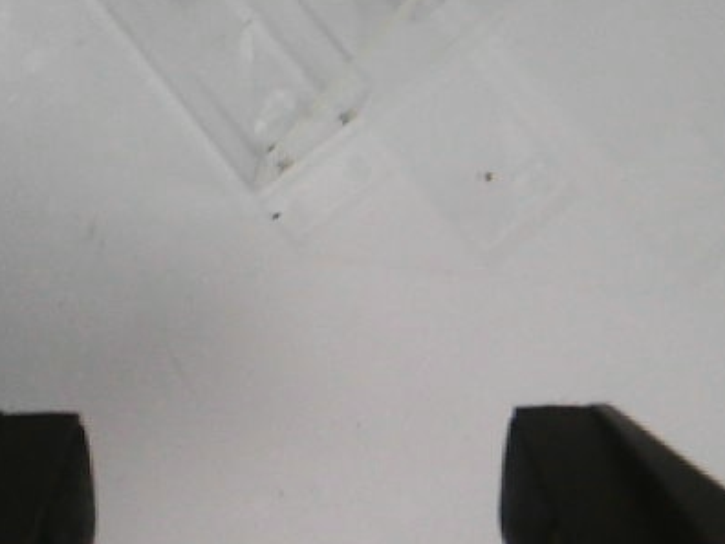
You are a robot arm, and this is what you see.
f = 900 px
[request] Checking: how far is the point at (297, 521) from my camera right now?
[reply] roughly 0.330 m
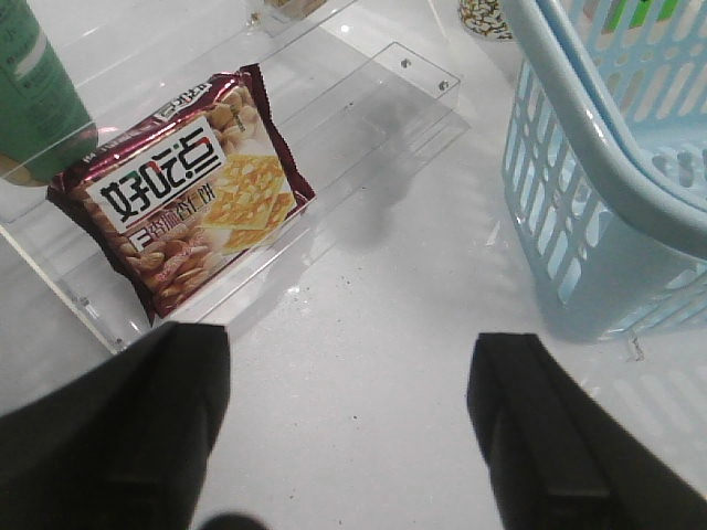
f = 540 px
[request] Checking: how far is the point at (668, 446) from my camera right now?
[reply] roughly 0.337 m
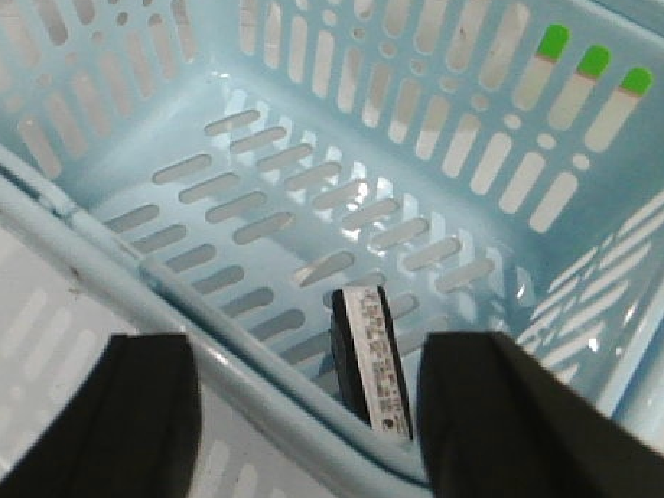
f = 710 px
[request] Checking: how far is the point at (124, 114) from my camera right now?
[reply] roughly 0.417 m
